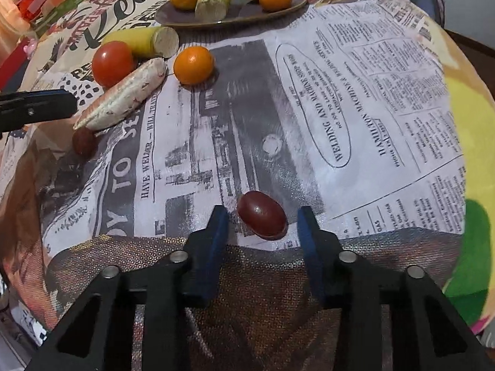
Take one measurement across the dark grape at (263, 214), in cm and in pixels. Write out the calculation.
Physical size: about 2.1 cm
Opposite edges: (249, 229), (277, 201)
Size in pixels = sqrt((277 - 249)^2 + (229 - 201)^2) = 40 px
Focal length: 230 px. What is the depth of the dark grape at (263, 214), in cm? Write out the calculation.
Distance from the camera = focal length * physical size / size in pixels = 230 * 2.1 / 40 = 12.1 cm
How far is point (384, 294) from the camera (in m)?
0.061
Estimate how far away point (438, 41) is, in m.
0.197
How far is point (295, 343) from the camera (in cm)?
8.4
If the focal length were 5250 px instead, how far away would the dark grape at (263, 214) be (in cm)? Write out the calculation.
Distance from the camera = focal length * physical size / size in pixels = 5250 * 2.1 / 40 = 275.6 cm
